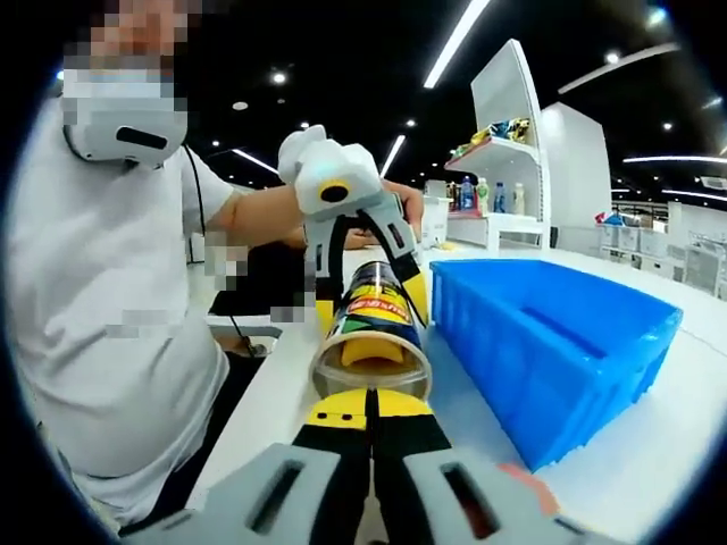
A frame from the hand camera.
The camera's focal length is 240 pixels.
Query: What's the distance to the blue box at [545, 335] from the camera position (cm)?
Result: That's 8.4 centimetres.
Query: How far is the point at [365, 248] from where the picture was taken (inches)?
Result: Roughly 40.5 inches from the viewpoint.
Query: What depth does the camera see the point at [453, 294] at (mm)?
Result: It's 200 millimetres away.
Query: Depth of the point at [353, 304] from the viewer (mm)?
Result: Close to 157 millimetres.
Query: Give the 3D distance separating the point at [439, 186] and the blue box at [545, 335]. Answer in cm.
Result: I get 664.8 centimetres.
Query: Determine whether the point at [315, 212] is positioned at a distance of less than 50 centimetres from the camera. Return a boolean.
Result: True
